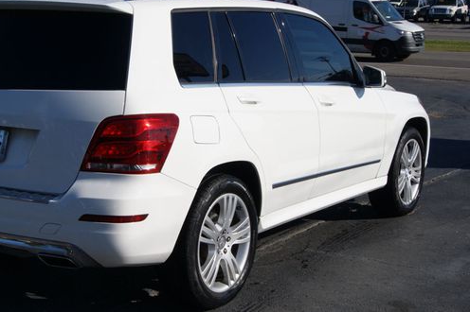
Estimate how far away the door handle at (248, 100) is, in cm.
381.5
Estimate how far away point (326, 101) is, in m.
4.293
